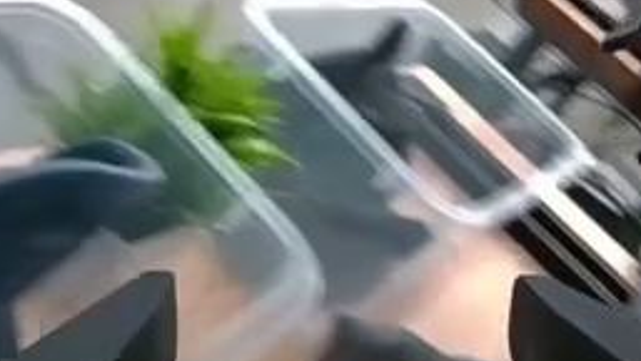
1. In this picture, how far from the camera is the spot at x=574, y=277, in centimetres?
78
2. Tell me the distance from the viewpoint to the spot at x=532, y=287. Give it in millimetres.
103
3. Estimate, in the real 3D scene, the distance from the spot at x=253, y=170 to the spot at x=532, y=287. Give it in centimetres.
38
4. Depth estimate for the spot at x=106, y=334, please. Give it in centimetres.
8
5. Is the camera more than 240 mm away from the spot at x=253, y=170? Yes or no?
yes
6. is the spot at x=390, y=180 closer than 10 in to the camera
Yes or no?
no
